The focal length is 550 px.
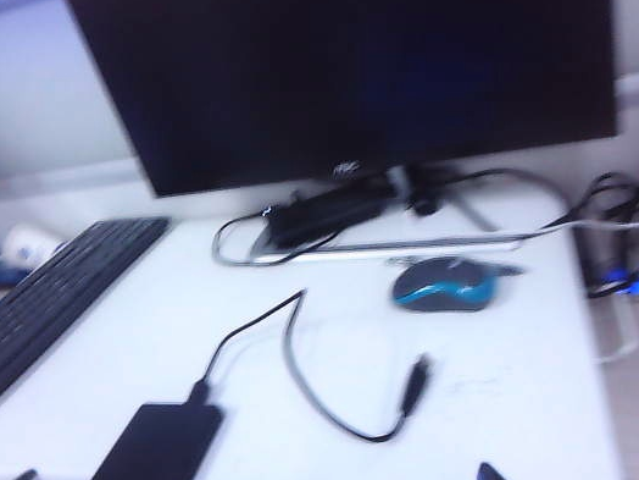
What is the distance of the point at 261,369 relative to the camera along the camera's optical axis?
49.8 cm

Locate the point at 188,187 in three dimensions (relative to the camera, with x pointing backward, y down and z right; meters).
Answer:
(-0.705, -0.066, -0.166)

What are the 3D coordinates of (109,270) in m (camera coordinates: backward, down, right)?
(-0.725, 0.040, -0.275)

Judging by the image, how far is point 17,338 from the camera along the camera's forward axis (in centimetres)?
61.4

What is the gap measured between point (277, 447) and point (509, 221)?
1.146 feet

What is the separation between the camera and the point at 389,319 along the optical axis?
51.3 cm

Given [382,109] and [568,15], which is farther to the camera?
[382,109]

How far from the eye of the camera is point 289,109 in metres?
0.605

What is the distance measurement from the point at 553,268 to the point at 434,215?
0.172 metres

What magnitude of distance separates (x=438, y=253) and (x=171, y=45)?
36.3 centimetres

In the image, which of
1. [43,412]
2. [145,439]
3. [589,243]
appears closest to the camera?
[145,439]

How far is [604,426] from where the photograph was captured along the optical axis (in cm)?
35.9

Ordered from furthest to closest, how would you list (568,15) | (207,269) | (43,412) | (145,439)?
(207,269) → (43,412) → (568,15) → (145,439)

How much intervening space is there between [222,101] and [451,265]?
31.4cm

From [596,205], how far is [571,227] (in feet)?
0.241

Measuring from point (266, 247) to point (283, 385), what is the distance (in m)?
0.251

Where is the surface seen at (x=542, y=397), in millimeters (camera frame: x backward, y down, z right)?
(-392, 111, 157)

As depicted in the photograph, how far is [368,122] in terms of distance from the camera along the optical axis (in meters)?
0.586

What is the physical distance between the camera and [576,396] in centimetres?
38.6

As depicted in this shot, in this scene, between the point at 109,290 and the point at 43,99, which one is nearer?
the point at 109,290

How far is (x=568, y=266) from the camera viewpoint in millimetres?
512

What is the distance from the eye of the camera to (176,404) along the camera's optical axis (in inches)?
18.36

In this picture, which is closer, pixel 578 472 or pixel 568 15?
pixel 578 472
